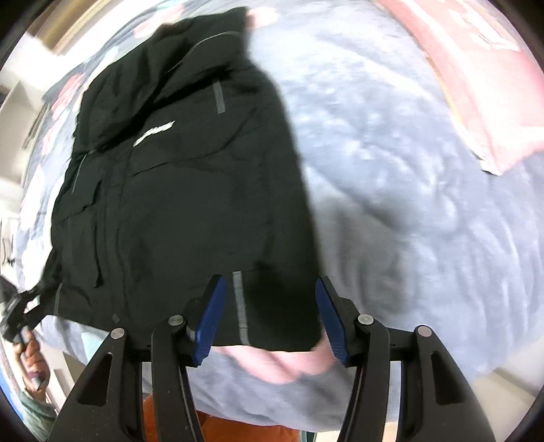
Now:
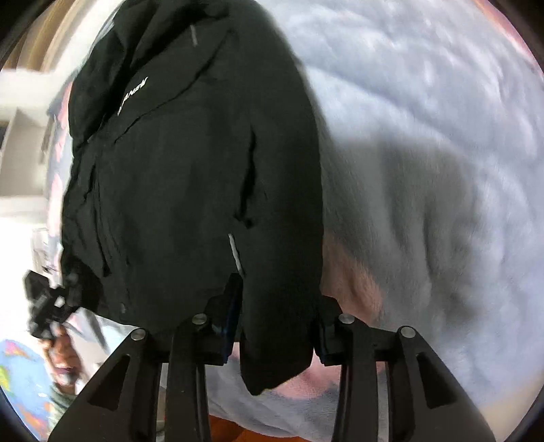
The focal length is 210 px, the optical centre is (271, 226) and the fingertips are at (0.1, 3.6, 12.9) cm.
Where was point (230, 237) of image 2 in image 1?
[239, 273]
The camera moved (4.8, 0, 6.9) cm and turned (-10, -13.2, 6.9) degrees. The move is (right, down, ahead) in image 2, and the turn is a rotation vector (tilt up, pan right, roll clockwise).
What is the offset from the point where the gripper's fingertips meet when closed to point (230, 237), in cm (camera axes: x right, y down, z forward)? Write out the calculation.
Same point in image 1: (239, 273)
Lens distortion: small
With the camera's turn undone = (239, 273) rotated by (10, 13.2, -6.9) degrees = (291, 236)
Disparity in x = 291 − 230 = 61 px
Pixels from centre = 291 − 271 = 20 px
Depth = (focal length × move right − pixels from centre × move ahead) ÷ disparity = (210 × 4.8 − 20 × 6.9) ÷ 61 = (1008 − 138) ÷ 61 = 870 ÷ 61 = 14.3 cm
Right of the camera = (x − centre x) × depth ÷ focal length = (230 − 271) × 14.3 ÷ 210 = -2.8 cm
Down from the camera = (y − centre y) × depth ÷ focal length = (237 − 226) × 14.3 ÷ 210 = 0.7 cm
From the fingertips = (right, down, depth) − fingertips = (-2.8, 0.7, 14.3) − (0.1, 3.6, 12.9) = (-2.9, -2.9, 1.4) cm
Between the fingers? no
